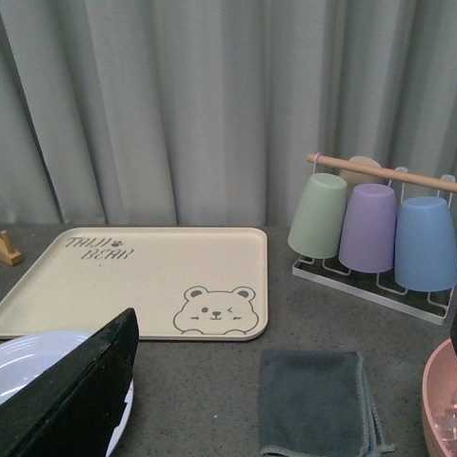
> fingers to the grey cloth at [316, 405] how far
Use cm. Use a full sentence.
The distance from the fingertips to the grey cloth is 34.2 cm.
